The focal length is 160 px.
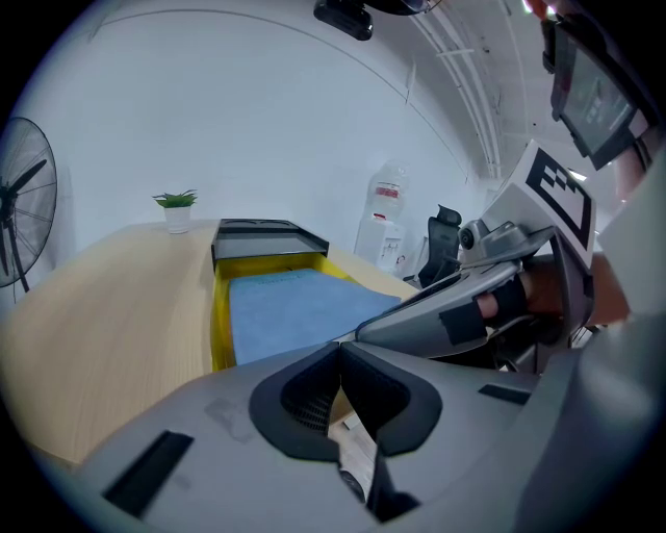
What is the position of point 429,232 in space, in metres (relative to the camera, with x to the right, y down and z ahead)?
(0.877, -0.310, 1.317)

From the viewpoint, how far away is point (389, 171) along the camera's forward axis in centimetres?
108.4

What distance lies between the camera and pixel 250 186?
781 mm

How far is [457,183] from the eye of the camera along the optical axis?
224.3cm

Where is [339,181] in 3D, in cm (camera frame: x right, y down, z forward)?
(3.9, -62.3, 107.8)

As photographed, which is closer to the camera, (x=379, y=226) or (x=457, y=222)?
(x=379, y=226)

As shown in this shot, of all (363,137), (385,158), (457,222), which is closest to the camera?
(363,137)

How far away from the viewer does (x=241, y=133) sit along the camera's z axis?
2.055 ft

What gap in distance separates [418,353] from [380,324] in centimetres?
2.8

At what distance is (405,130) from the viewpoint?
1188 millimetres

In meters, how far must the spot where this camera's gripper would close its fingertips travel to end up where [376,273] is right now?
0.32

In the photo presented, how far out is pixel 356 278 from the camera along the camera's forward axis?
0.36 metres

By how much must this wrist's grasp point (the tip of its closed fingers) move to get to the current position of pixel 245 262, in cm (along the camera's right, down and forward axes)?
(-17.1, -5.9, 15.5)

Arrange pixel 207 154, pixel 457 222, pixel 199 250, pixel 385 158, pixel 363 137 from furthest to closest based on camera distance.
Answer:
pixel 457 222
pixel 385 158
pixel 363 137
pixel 207 154
pixel 199 250

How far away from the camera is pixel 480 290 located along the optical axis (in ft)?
0.20

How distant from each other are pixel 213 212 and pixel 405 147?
1.72 meters

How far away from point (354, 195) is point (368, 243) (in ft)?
1.34

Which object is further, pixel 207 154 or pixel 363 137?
pixel 363 137

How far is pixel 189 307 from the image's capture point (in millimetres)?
173

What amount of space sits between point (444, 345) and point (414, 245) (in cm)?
230.7

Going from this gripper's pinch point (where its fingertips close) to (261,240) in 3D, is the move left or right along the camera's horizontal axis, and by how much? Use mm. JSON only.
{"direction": "left", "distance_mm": 157}

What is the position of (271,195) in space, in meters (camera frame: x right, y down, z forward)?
(-0.382, -0.429, 0.867)

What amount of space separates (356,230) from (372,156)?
64.5 centimetres

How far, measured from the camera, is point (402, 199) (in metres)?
1.14

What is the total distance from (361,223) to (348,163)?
1.627 feet

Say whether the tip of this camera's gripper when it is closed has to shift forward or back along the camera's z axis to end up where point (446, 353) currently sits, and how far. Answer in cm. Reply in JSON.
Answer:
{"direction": "back", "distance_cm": 4.1}

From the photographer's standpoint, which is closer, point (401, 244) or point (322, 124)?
point (322, 124)
